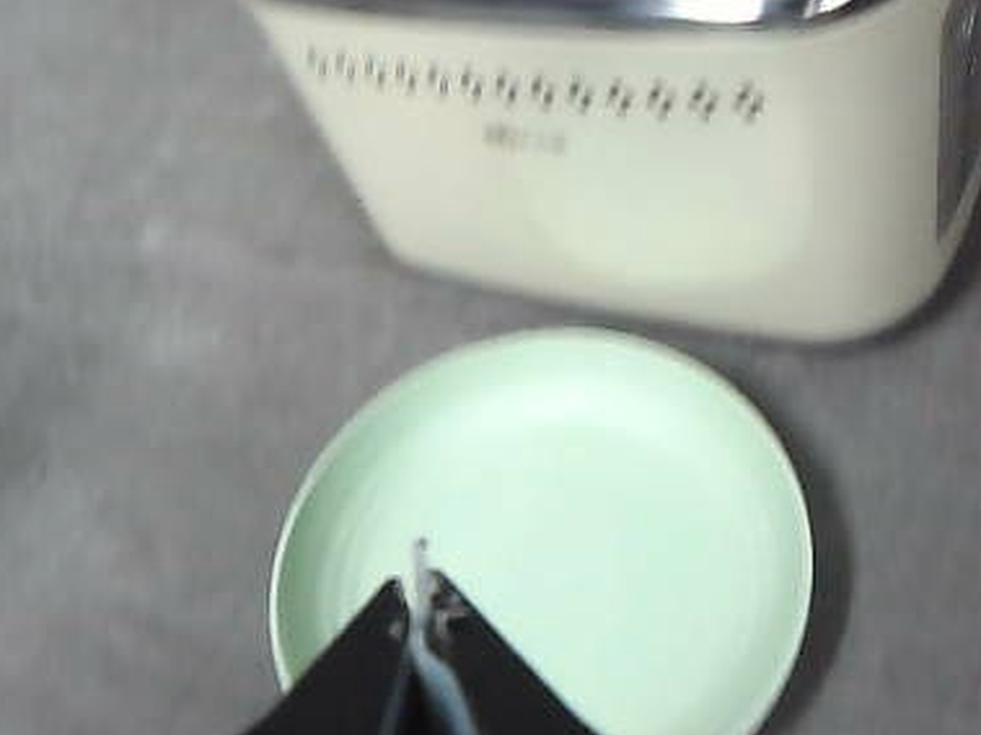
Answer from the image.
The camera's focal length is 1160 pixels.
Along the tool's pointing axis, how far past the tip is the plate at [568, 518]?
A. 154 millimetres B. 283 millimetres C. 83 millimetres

B.

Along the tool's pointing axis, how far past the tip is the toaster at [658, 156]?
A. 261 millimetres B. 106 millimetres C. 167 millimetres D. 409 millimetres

A.

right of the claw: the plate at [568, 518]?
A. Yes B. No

A.

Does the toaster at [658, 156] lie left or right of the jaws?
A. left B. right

B.

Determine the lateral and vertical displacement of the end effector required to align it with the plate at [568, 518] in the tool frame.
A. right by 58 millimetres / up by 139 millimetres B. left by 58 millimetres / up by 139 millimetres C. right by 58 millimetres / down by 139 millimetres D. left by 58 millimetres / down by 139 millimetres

C.

